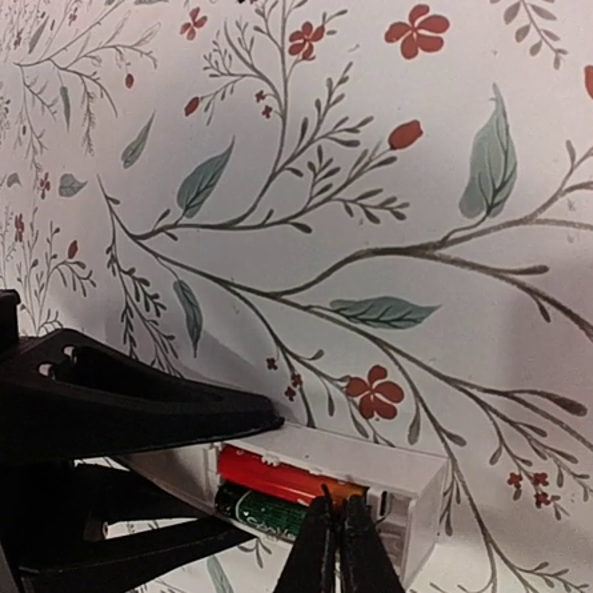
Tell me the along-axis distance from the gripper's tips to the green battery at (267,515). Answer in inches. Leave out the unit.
0.3

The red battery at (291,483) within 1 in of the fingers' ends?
yes

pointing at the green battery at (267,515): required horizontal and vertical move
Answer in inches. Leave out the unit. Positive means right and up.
-0.7, -0.5

